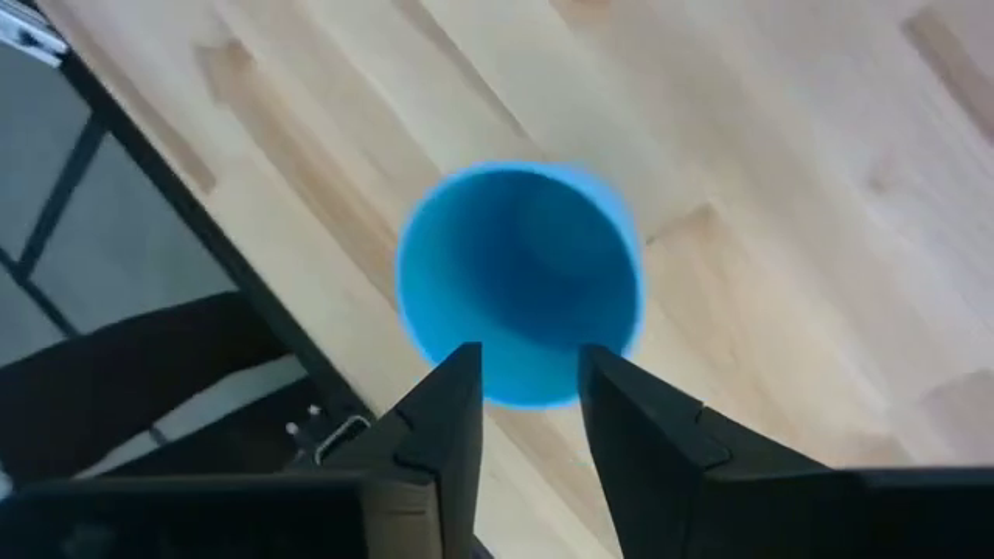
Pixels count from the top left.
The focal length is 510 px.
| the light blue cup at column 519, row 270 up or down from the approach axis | down |
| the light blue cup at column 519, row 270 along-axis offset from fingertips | 12.8 cm |
